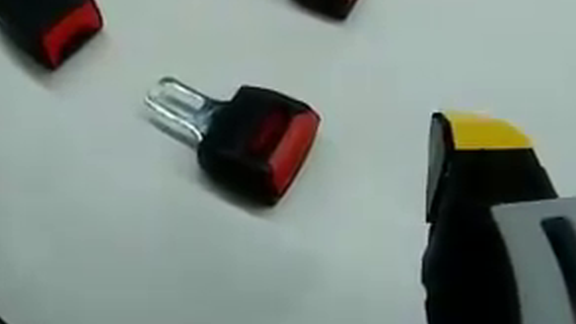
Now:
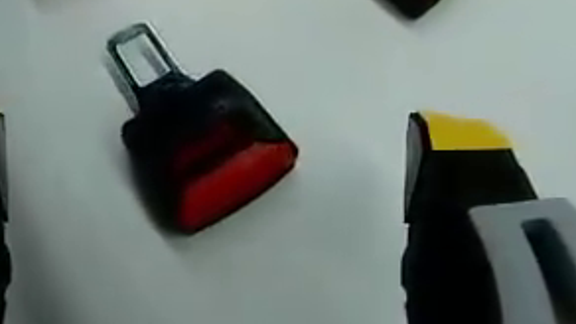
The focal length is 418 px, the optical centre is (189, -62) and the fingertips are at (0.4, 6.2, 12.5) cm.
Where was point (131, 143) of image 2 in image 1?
[205, 157]
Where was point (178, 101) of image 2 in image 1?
[229, 113]
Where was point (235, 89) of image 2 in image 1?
[263, 92]
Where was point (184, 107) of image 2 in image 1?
[237, 114]
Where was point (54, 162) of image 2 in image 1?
[136, 201]
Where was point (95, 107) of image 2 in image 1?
[153, 150]
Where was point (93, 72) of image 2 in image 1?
[137, 126]
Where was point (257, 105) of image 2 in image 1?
[282, 96]
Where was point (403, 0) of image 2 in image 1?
[332, 11]
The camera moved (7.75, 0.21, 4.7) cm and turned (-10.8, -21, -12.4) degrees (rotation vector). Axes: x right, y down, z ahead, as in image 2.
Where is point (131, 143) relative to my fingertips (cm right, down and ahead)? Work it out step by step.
In image 1: (205, 157)
Lens distortion: large, but it has little effect on this depth
With the camera's turn undone = (205, 157) rotated by (10.8, 21, 12.4) degrees = (319, 89)
Parallax in x = 319 − 131 = 188 px
Pixels from centre = 319 − 189 = 130 px
Depth = (focal length × move right − pixels from centre × move ahead) / parallax = (418 × 7.75 − 130 × 4.7) / 188 = (3239.5 − 611) / 188 = 2628.5 / 188 = 14.0 cm
Right of the camera ≈ -2.1 cm
Down from the camera ≈ 7.6 cm
From the fingertips = (right, down, depth) − fingertips = (-2.1, 7.6, 14.0) − (0.4, 6.2, 12.5) = (-2.5, 1.4, 1.5) cm
Between the fingers? maybe
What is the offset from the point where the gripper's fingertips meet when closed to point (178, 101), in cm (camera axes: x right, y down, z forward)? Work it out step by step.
In image 1: (229, 113)
Lens distortion: large, but it has little effect on this depth
With the camera's turn undone = (229, 113) rotated by (10.8, 21, 12.4) degrees = (355, 59)
Parallax in x = 355 − 178 = 177 px
Pixels from centre = 355 − 189 = 166 px
Depth = (focal length × move right − pixels from centre × move ahead) / parallax = (418 × 7.75 − 166 × 4.7) / 177 = (3239.5 − 780.2) / 177 = 2459.3 / 177 = 13.9 cm
Right of the camera ≈ -0.4 cm
Down from the camera ≈ 5.7 cm
From the fingertips = (right, down, depth) − fingertips = (-0.4, 5.7, 13.9) − (0.4, 6.2, 12.5) = (-0.8, -0.5, 1.4) cm
Between the fingers? maybe
